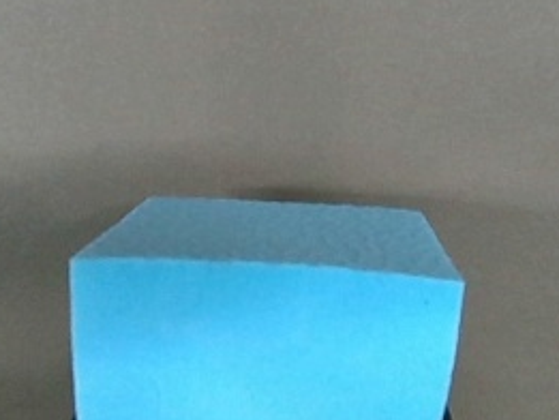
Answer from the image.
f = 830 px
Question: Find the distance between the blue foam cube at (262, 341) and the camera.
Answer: 12.5 centimeters

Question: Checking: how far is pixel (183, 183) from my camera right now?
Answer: 20.6 centimeters

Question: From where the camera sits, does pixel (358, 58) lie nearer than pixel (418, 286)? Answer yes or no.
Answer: no

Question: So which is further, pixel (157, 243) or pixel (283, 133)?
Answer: pixel (283, 133)

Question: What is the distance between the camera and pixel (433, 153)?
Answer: 20.1 centimeters

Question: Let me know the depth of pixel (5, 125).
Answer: 20.7 centimeters

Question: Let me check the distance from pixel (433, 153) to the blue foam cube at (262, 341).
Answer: 9.2 centimeters

